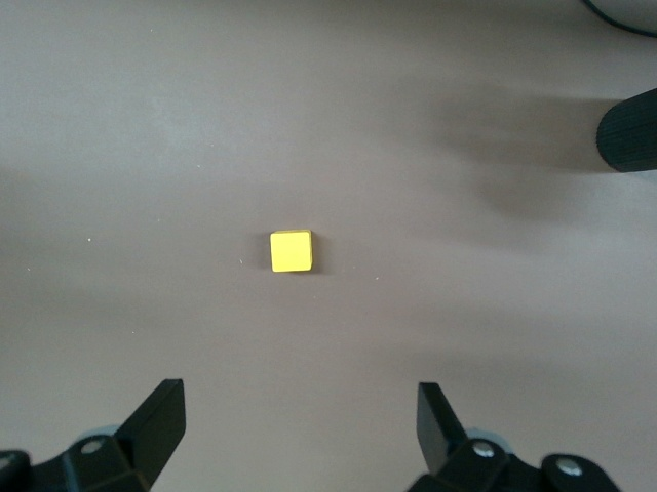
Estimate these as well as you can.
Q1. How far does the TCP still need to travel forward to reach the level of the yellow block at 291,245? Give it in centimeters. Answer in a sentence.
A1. The fingertips would draw level with the yellow block at 291,245 after a forward move of 34.6 centimeters.

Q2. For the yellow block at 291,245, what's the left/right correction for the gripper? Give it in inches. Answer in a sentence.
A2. For the fingers to line up with the yellow block at 291,245, the hand should shift 1.4 inches left.

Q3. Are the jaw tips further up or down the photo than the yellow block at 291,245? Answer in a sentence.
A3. In the photo, the jaw tips appear further down.

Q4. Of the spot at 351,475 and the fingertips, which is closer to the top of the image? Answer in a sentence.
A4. The fingertips are nearer the top of the image than the spot at 351,475.

